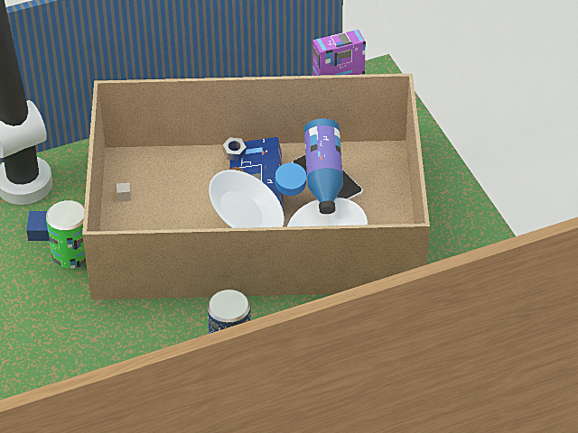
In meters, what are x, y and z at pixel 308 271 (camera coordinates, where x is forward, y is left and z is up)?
(3.137, -0.034, -0.097)

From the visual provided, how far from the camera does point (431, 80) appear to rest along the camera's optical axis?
473.8 cm

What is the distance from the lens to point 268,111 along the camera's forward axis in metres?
3.392

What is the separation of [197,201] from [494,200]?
1.278 m

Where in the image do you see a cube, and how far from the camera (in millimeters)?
(123, 192), 3329 millimeters

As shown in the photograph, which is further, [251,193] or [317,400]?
[251,193]

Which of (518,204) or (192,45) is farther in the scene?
(518,204)

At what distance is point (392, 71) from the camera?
11.816ft

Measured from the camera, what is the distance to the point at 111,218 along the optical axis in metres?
3.314

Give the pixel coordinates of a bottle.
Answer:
(323,162)

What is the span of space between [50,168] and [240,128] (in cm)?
37.3

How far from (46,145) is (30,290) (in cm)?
66.8

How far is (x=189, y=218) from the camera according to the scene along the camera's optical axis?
331.3 centimetres

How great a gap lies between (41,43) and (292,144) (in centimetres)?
57.2

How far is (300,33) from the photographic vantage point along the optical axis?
3.867 m

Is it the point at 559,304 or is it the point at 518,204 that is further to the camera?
the point at 518,204

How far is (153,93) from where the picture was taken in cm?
335.1

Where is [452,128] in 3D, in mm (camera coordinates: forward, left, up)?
(4607, -426, 229)

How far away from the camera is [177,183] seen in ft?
11.083
